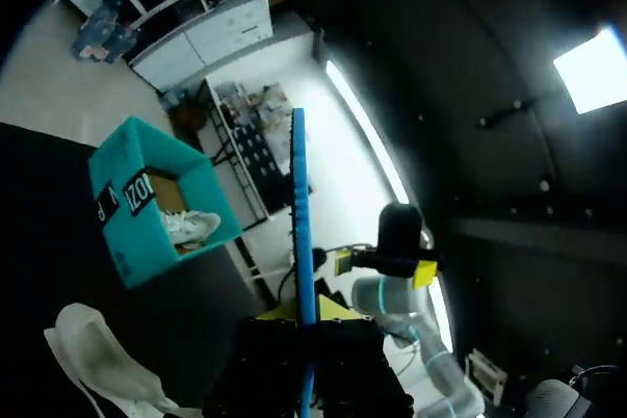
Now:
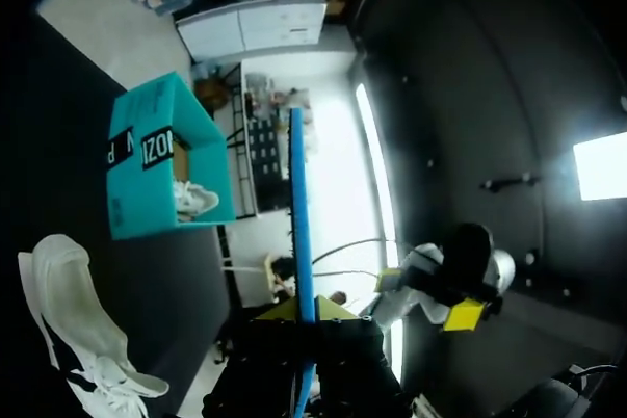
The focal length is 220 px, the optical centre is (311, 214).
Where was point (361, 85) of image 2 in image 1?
[328, 61]
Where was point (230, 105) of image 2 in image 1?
[210, 121]
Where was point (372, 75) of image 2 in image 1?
[336, 48]
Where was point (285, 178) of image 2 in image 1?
[285, 173]
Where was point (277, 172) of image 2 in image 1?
[275, 170]
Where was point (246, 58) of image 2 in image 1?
[210, 73]
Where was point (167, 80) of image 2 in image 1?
[127, 126]
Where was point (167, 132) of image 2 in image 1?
[143, 175]
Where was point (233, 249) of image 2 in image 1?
[256, 256]
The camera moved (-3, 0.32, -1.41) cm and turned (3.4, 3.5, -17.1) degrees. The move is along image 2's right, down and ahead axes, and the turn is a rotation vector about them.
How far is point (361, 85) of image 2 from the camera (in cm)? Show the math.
Same point in image 1: (328, 61)
Lens distortion: too large to triangulate
Depth ≈ 290.3 cm
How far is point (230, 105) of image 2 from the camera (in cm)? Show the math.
Same point in image 1: (210, 121)
Lens distortion: too large to triangulate
Depth ≈ 307.0 cm
